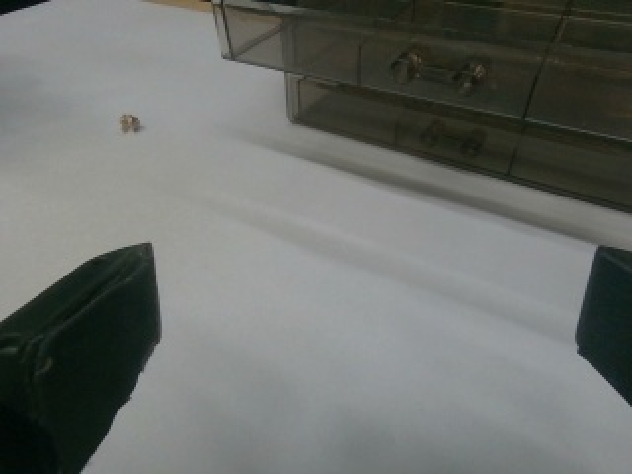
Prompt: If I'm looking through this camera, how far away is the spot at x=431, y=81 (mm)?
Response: about 179 millimetres

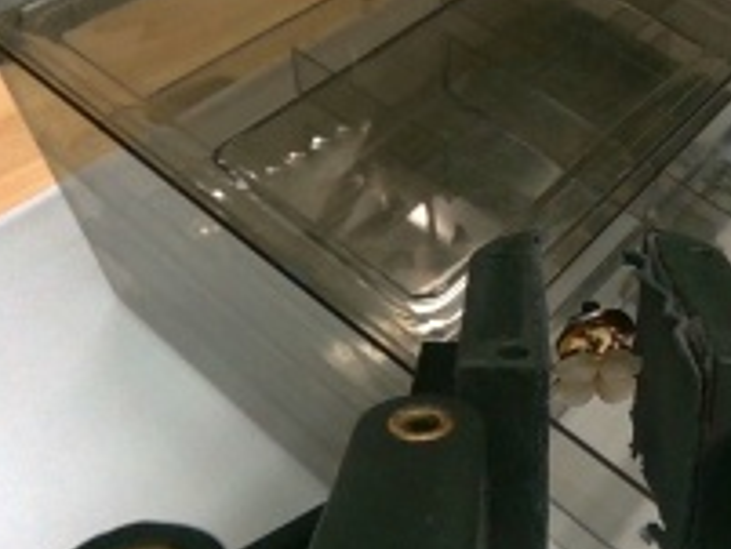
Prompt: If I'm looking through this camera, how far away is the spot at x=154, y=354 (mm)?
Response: about 257 millimetres

